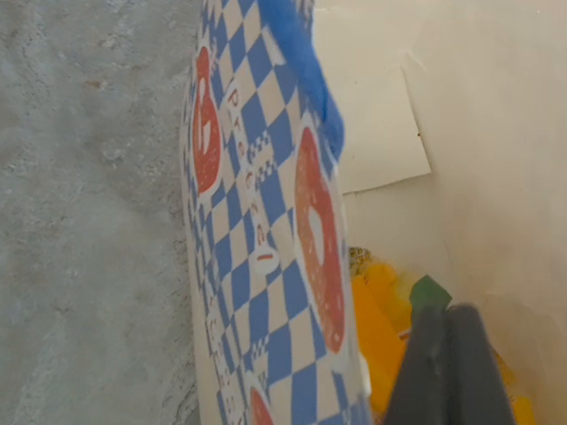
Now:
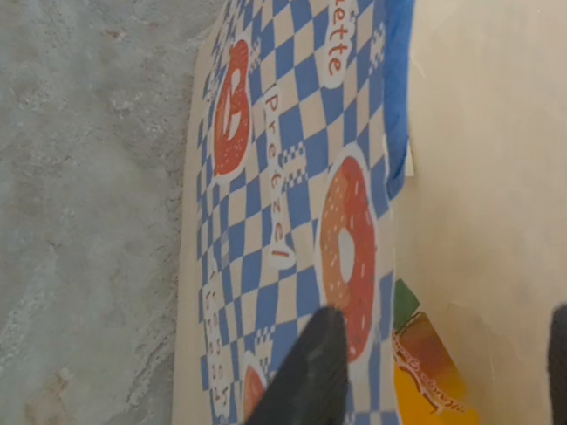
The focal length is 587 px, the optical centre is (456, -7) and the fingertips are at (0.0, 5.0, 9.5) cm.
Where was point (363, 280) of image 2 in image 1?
[332, 256]
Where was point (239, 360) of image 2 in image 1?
[244, 385]
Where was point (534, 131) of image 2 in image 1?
[542, 95]
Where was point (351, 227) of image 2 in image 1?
[314, 202]
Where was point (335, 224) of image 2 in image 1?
[304, 206]
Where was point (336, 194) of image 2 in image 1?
[301, 173]
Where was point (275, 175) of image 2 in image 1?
[247, 175]
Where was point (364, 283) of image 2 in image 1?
[332, 259]
